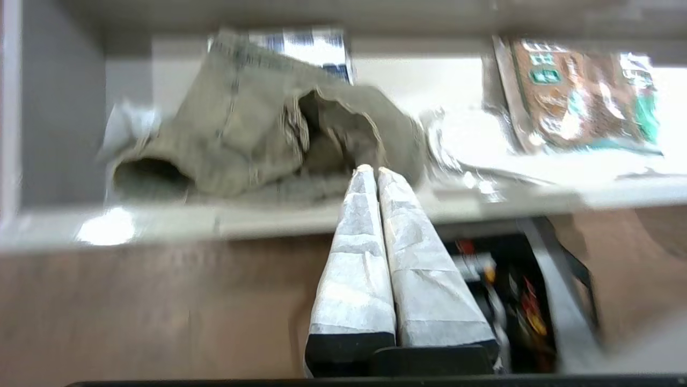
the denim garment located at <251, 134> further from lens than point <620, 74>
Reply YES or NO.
NO.
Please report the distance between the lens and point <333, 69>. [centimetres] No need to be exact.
I'd estimate 50 centimetres.
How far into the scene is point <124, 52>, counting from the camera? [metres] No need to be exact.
Somewhere near 0.49 metres.
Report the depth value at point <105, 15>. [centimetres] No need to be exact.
Maybe 45 centimetres.
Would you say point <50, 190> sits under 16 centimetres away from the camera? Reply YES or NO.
NO.
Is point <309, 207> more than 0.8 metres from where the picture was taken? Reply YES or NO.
NO.
